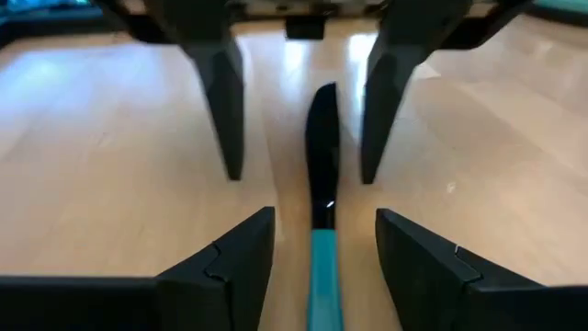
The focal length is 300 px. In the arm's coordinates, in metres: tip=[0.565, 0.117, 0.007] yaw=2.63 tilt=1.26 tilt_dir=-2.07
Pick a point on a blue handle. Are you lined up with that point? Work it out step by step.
Blue handle: at (322, 276)
Where the gripper would land if lowered vertically: (324, 223)
Gap right in the picture ≈ -0.002 m
Gap up in the picture ≈ -0.022 m
Picture right, in the arm's axes = (cos(yaw), sin(yaw)) = (cos(2.63), sin(2.63)) = (-0.872, 0.490)
Picture up, in the arm's axes = (-sin(yaw), cos(yaw)) = (-0.490, -0.872)
Move = gap right * picture right + gap up * picture up = -0.002 * (-0.872, 0.490) + (-0.022) * (-0.490, -0.872) = (0.013, 0.018) m
New position = tip + move = (0.565, 0.117) + (0.013, 0.018) = (0.578, 0.135) m
Length of the move = sqrt(0.013^2 + 0.018^2) = 0.022 m
Lined up (within 0.02 m)? 0.022 >= 0.02, so no
